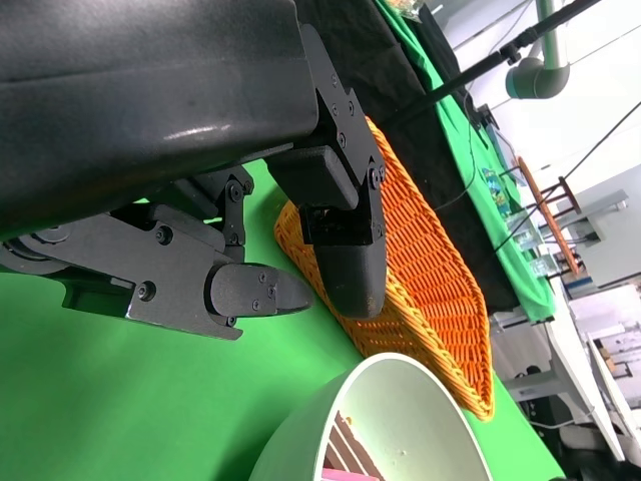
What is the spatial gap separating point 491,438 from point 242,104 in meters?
0.61

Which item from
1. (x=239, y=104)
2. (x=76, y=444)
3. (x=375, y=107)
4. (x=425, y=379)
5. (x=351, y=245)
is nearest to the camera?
(x=239, y=104)

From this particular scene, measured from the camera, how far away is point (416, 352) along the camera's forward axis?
337mm

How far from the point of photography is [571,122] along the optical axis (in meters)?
1.68

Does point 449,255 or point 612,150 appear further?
point 612,150

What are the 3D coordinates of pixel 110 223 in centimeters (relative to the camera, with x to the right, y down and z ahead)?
(-4.3, -0.3, 7.8)

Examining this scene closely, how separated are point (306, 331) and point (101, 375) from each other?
17.0cm

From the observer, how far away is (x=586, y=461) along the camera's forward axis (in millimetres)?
1648

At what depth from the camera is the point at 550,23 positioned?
676mm

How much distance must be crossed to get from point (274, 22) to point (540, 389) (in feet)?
4.79

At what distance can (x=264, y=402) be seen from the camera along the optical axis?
270 mm

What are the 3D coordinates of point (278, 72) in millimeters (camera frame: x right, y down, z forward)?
(-10, -34, 79)

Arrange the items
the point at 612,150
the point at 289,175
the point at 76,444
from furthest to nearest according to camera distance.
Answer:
the point at 612,150 → the point at 76,444 → the point at 289,175

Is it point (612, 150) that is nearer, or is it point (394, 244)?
point (394, 244)

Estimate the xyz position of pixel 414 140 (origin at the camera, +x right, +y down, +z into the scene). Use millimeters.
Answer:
(191, -221, 864)

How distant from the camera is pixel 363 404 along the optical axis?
0.984ft

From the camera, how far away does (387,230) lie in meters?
0.47

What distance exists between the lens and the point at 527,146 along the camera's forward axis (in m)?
1.77

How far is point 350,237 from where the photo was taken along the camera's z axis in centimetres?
13.5

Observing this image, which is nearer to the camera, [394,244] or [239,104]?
[239,104]

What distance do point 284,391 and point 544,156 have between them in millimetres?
1869

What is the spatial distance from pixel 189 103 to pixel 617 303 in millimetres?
6894

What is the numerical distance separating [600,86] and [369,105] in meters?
1.32
